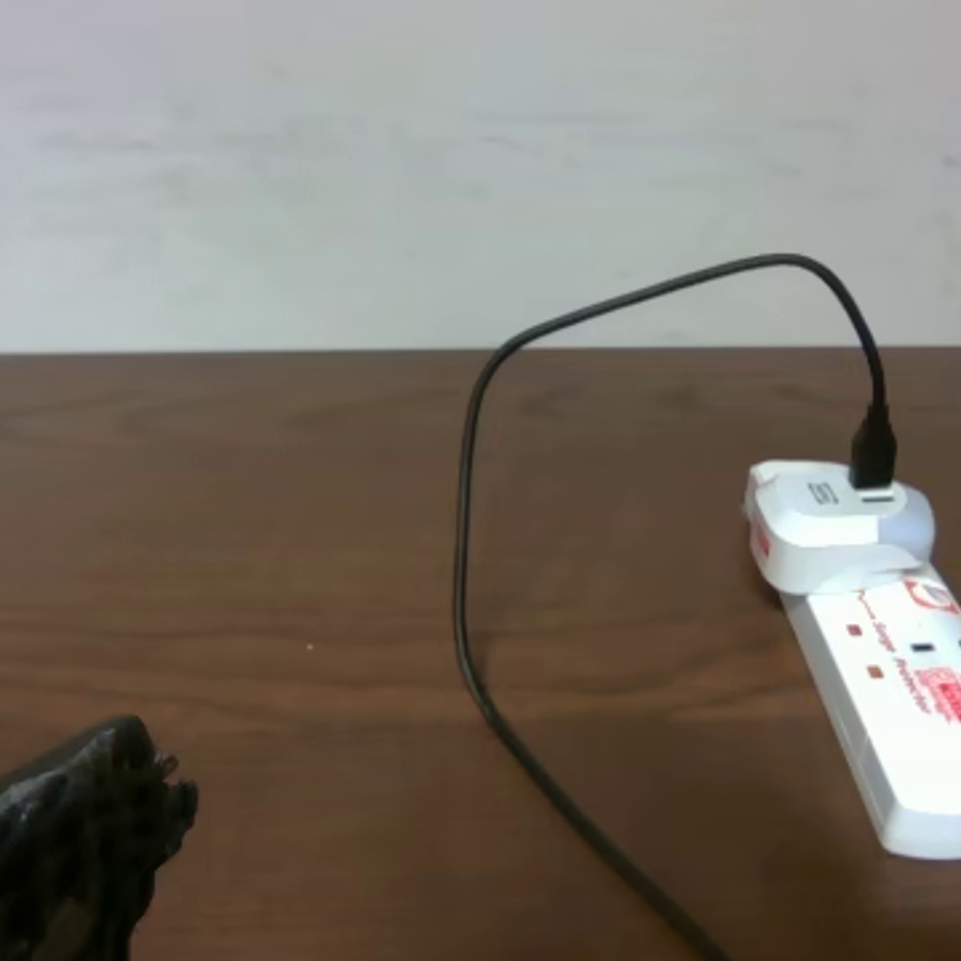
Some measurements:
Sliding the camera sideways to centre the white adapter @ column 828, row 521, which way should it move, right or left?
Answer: right
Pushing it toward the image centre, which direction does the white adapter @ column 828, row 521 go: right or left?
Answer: left
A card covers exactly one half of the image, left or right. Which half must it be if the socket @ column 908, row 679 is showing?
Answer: left
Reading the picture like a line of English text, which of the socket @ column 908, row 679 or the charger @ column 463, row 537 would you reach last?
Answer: the socket
